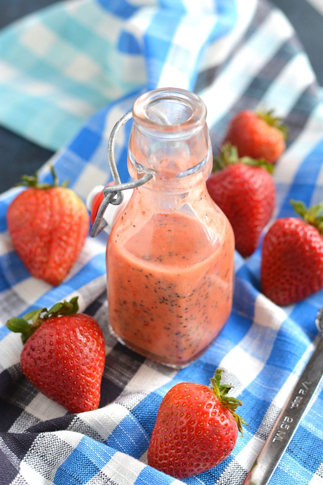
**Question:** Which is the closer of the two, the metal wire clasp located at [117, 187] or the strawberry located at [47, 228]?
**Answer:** The metal wire clasp is closer to the camera.

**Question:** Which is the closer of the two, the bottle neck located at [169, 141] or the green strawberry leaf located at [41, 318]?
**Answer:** The bottle neck is closer to the camera.

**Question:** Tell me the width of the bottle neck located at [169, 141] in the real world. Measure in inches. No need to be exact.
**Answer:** 1 in wide.

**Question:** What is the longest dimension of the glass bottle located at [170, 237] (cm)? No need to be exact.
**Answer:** About 11 cm.

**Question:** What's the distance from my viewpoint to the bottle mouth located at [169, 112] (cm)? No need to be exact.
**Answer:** Maybe 33 cm.

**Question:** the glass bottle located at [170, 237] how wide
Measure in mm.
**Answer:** It's about 47 mm across.

